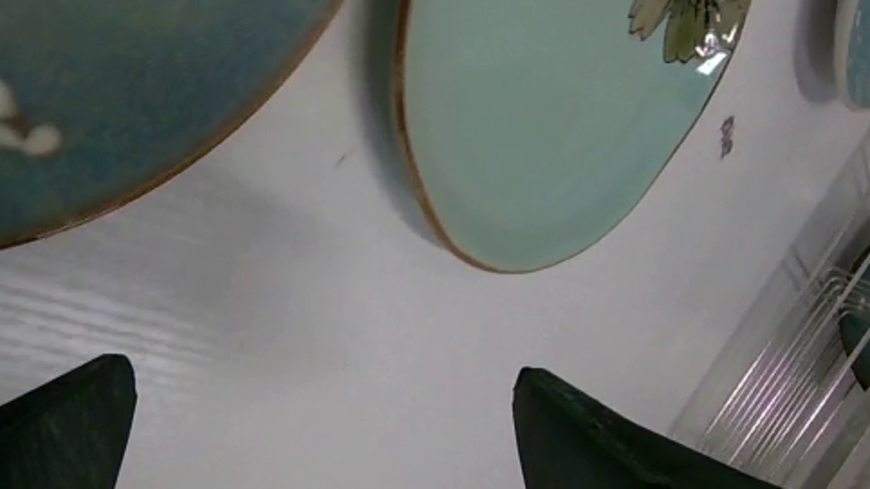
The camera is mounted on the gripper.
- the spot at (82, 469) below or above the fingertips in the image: below
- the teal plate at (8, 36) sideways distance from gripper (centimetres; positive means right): -6.1
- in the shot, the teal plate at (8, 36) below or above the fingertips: above
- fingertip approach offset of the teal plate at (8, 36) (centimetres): 4.4
